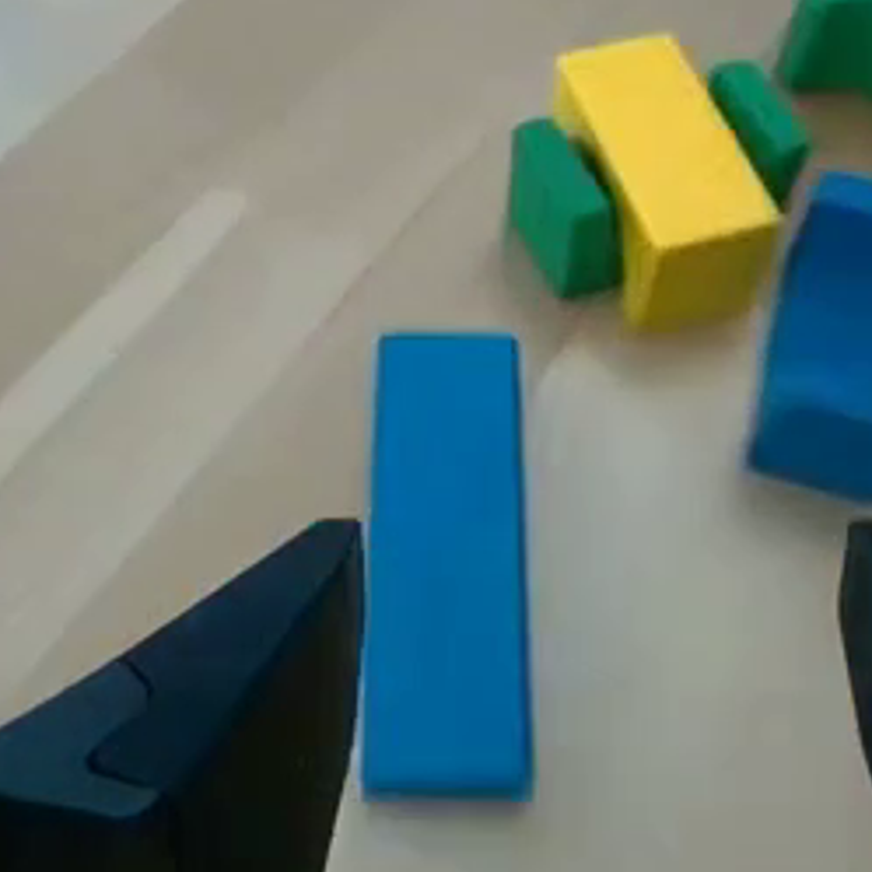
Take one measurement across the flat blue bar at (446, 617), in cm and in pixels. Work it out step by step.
Real span ≈ 9.0 cm
Edge pixels: (446, 334), (446, 796)
Span in pixels = 796 − 334 = 462 px
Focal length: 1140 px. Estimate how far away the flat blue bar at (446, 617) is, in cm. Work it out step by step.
Distance = focal length × real span ÷ span in pixels = 1140 × 9.0 ÷ 462 = 22.2 cm
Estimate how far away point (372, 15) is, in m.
0.306
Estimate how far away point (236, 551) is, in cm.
22.4
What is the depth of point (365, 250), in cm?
26.4
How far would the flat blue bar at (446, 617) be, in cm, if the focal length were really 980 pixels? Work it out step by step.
Distance = focal length × real span ÷ span in pixels = 980 × 9.0 ÷ 462 = 19.1 cm
